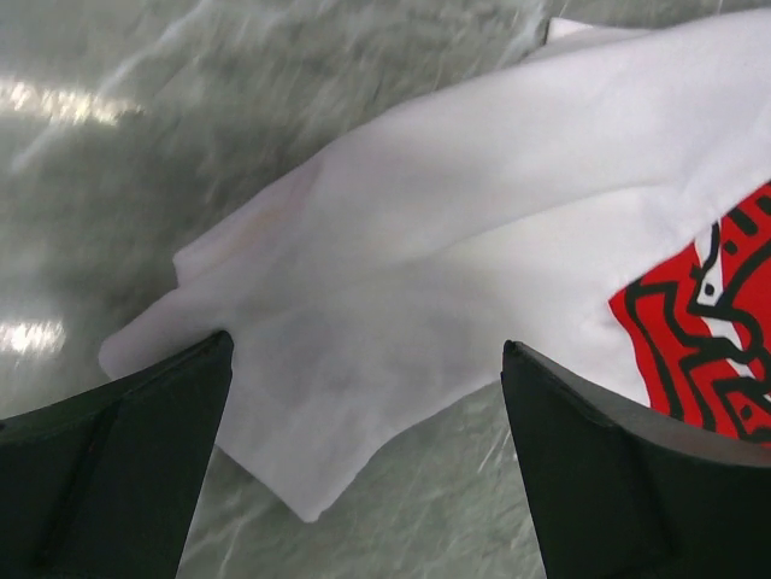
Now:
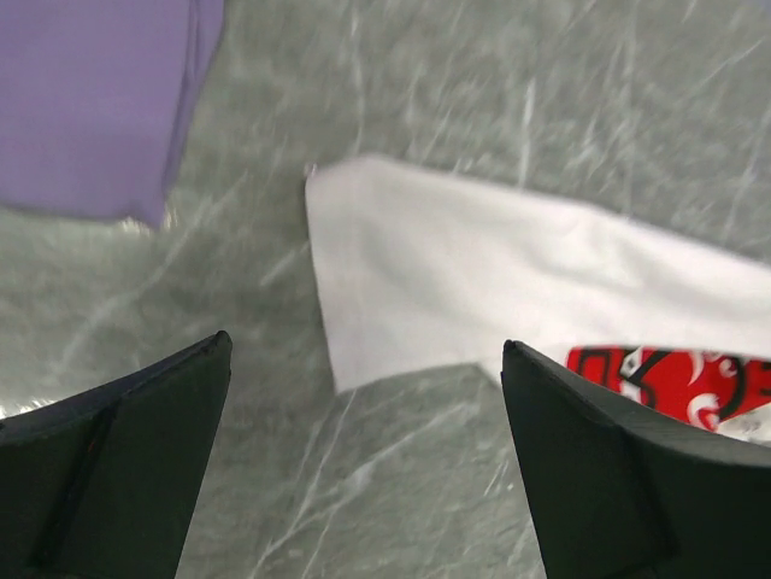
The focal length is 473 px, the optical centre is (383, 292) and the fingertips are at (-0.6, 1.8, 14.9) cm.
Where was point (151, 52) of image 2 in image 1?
out of view
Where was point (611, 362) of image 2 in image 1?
[678, 295]
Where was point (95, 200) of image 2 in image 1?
out of view
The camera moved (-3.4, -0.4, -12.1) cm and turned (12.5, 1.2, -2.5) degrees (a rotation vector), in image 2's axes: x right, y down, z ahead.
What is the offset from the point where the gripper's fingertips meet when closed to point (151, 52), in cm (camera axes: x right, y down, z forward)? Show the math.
Same point in image 1: out of view, so can't triangulate
Depth by eye ~ 19.1 cm
Right of the camera ~ -9.5 cm
Down from the camera ~ -9.8 cm
From the fingertips = (right, down, depth) - fingertips = (-9.5, -9.8, 19.1) - (-0.6, 1.8, 14.9) = (-8.9, -11.6, 4.2) cm
Is that point where the fingertips would close? no
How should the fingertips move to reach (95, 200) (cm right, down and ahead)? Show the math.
Same point in image 1: out of view, so can't triangulate
Depth by eye ~ 19.4 cm
Right of the camera ~ -12.0 cm
Down from the camera ~ -3.8 cm
From the fingertips = (right, down, depth) - fingertips = (-12.0, -3.8, 19.4) - (-0.6, 1.8, 14.9) = (-11.4, -5.6, 4.5) cm
Is that point where the fingertips would close? no
